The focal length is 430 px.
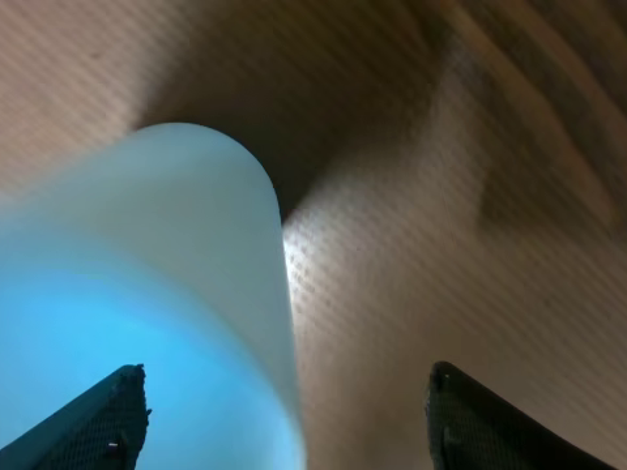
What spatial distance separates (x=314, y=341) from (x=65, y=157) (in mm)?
112

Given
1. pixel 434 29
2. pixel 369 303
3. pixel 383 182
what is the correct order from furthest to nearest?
pixel 369 303 → pixel 383 182 → pixel 434 29

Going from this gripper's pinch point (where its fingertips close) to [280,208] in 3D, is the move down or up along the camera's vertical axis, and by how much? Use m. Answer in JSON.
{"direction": "up", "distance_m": 0.043}

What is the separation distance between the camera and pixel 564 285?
0.475 ft

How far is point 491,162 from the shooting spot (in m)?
0.128

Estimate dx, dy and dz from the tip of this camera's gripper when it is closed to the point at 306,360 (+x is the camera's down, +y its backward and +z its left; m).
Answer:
(0.017, -0.076, -0.006)

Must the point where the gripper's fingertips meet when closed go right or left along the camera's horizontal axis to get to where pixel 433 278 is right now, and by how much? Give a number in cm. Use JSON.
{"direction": "right", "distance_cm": 5.0}

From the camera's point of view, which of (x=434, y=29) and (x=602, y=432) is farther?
(x=602, y=432)

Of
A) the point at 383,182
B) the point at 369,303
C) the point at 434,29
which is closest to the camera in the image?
the point at 434,29

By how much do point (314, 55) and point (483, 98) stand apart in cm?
4.8

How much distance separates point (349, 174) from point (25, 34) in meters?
0.108

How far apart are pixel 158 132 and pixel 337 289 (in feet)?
0.264

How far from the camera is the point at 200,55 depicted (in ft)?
0.394

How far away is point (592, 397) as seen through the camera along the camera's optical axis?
0.544 feet

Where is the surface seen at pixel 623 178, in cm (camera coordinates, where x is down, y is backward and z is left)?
(-1.6, -12.7, -8.7)

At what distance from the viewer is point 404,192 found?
0.135m

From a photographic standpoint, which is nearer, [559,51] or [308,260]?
[559,51]

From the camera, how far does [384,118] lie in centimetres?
12.5

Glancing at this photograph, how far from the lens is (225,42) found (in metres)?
0.118

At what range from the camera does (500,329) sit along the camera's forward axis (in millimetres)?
155

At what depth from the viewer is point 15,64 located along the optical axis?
0.410 ft

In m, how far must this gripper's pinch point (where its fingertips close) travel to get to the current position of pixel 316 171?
0.067

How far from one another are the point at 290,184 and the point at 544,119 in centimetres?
7.4

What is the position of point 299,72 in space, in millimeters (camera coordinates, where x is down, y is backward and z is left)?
(-46, -120, 4)

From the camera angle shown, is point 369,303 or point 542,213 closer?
point 542,213

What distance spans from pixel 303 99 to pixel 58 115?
81 millimetres

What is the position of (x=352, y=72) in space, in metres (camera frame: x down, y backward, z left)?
(-0.045, -0.119, -0.010)
